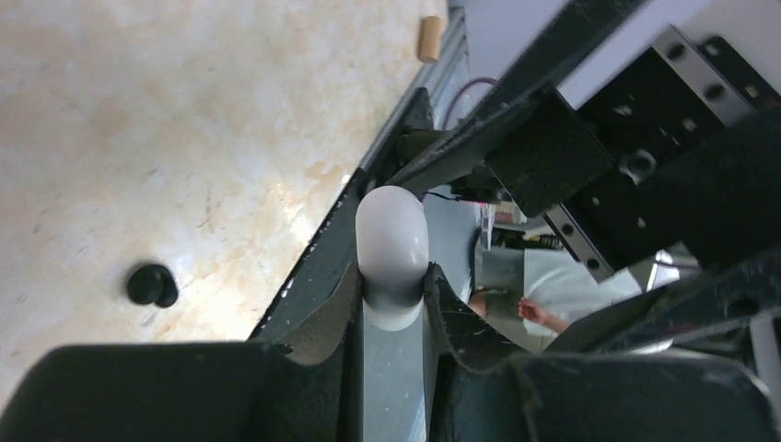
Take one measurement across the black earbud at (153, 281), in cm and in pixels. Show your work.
Physical span ~ 1.9 cm
Opposite edges: (150, 303), (156, 265)
Span in pixels = sqrt((156 - 150)**2 + (303 - 265)**2) = 38 px
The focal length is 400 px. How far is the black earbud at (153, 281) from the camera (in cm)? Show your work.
Depth = focal length * physical span / span in pixels = 400 * 1.9 / 38 = 20.0 cm
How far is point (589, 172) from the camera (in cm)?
17.3
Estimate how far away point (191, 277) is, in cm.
23.3
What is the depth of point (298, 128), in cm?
30.5
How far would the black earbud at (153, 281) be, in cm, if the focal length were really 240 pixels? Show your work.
Depth = focal length * physical span / span in pixels = 240 * 1.9 / 38 = 12.0 cm
